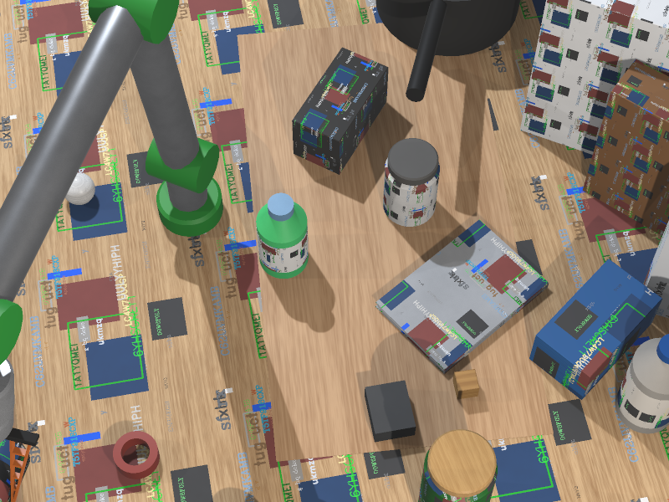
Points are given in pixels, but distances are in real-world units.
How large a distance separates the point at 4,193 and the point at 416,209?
1.682 feet

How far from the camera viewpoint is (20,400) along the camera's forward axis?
1605mm

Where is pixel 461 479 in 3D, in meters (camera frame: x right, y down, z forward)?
(0.127, 0.229, 1.404)

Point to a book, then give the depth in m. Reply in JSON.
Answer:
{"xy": [462, 295], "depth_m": 1.660}

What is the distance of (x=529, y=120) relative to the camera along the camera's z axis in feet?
5.794

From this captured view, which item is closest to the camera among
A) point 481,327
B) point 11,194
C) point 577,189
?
point 11,194

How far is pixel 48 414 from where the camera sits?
1.597 m

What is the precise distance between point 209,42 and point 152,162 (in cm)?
30.7

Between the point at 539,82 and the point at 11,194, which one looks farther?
the point at 539,82

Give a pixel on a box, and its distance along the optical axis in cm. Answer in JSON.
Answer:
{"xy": [339, 110], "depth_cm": 171.5}

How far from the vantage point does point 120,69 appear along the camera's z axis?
130.4cm

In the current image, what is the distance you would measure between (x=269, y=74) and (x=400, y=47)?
178 millimetres

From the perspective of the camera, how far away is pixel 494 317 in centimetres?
164.5

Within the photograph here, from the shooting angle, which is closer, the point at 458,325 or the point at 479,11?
the point at 458,325

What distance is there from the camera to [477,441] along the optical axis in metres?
1.425

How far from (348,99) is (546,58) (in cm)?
24.7

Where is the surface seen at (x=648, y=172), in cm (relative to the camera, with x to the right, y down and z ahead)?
(36.6, -9.1, 163.6)

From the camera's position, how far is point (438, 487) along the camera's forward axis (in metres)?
1.411

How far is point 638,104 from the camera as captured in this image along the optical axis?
5.109 feet
